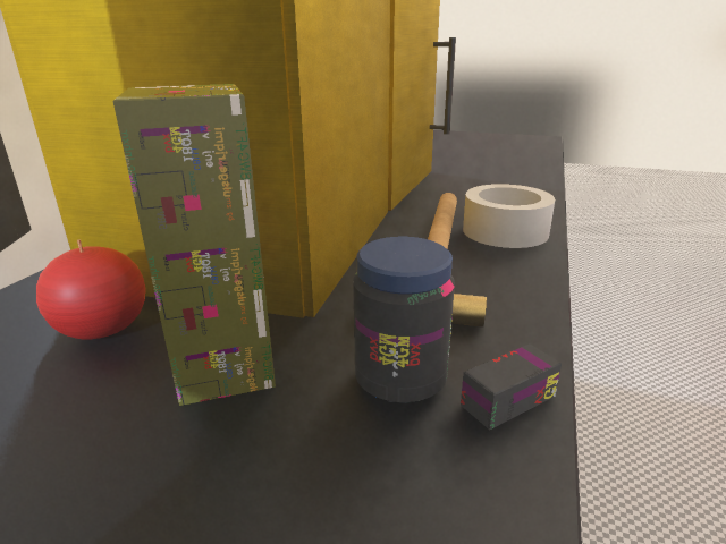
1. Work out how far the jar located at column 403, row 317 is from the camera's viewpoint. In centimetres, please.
31.0 centimetres
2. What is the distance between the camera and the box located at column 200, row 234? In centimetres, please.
30.0 centimetres
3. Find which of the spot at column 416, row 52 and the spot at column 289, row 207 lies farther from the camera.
the spot at column 416, row 52
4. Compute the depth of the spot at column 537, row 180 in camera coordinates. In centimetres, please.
85.9 centimetres
